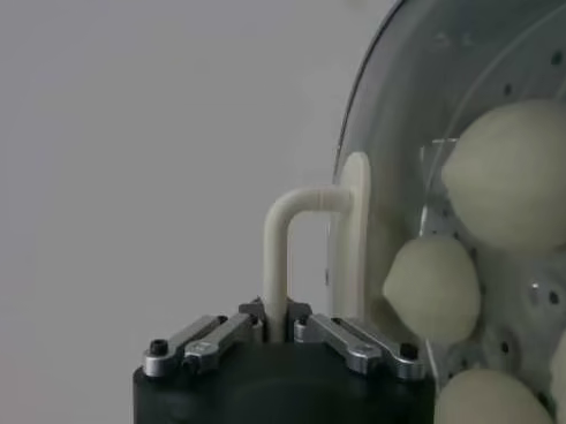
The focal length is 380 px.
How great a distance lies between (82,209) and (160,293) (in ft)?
0.501

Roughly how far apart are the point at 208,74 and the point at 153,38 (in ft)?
0.276

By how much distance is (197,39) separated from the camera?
492 millimetres

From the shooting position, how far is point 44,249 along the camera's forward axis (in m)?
0.481

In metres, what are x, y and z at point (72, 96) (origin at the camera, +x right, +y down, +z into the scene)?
(-0.277, -0.152, 0.477)

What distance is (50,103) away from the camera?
18.69 inches

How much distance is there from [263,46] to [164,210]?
25.4cm

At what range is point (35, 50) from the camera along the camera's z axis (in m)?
0.472

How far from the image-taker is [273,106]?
19.87 inches

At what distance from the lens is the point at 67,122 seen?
0.478 meters

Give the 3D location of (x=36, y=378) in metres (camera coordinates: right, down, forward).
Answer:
(-0.331, 0.223, 0.482)

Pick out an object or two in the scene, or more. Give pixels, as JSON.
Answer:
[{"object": "baozi", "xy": [526, 173]}]

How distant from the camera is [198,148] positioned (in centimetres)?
49.5

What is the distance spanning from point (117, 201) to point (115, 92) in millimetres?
142

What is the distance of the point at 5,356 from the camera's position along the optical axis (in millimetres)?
477
